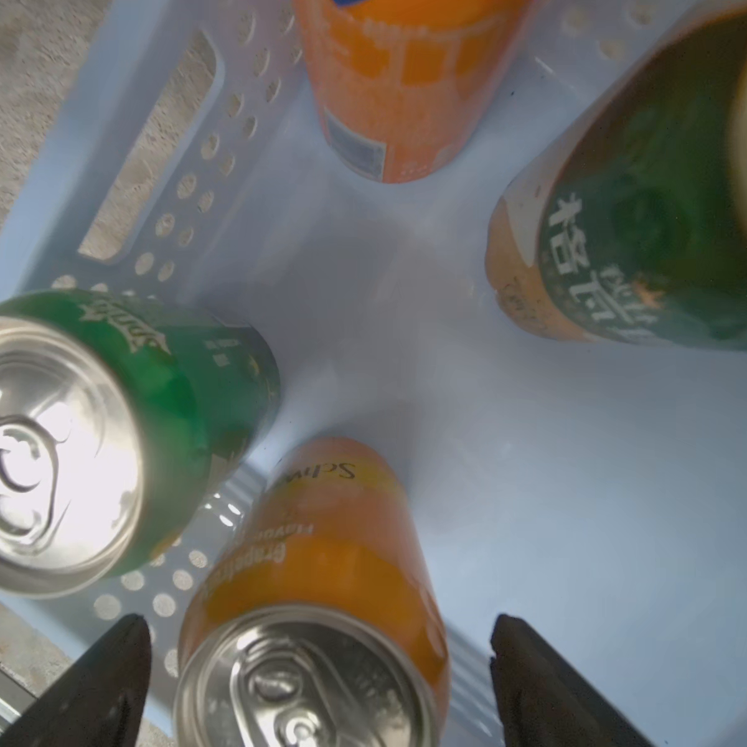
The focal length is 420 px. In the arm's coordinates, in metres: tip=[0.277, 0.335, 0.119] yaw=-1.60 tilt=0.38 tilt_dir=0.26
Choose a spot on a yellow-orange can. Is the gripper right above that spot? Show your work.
Yellow-orange can: at (406, 60)
Spot straight below the gripper: (323, 632)
Offset right in the picture ~ 0.016 m
Offset up in the picture ~ 0.119 m
Picture right, in the arm's axes = (cos(yaw), sin(yaw)) = (cos(-1.60), sin(-1.60)) = (-0.029, -1.000)
Picture up, in the arm's axes = (-sin(yaw), cos(yaw)) = (1.000, -0.029)
Move = offset right * picture right + offset up * picture up = 0.016 * (-0.029, -1.000) + 0.119 * (1.000, -0.029) = (0.119, -0.019) m
Goal = tip + move = (0.277, 0.335) + (0.119, -0.019) = (0.396, 0.316) m
Distance to move = sqrt(0.119**2 + (-0.019)**2) = 0.121 m
Lined up (within 0.02 m)? 0.121 >= 0.02, so no
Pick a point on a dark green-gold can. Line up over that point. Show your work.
Dark green-gold can: at (82, 408)
Spot straight below the gripper: (323, 632)
Offset right in the picture ~ -0.045 m
Offset up in the picture ~ 0.049 m
Picture right, in the arm's axes = (cos(yaw), sin(yaw)) = (cos(-1.60), sin(-1.60)) = (-0.029, -1.000)
Picture up, in the arm's axes = (-sin(yaw), cos(yaw)) = (1.000, -0.029)
Move = offset right * picture right + offset up * picture up = -0.045 * (-0.029, -1.000) + 0.049 * (1.000, -0.029) = (0.050, 0.044) m
Goal = tip + move = (0.277, 0.335) + (0.050, 0.044) = (0.327, 0.379) m
Distance to move = sqrt(0.050**2 + 0.044**2) = 0.067 m
Already lined up (within 0.02 m)? 0.067 >= 0.02, so no
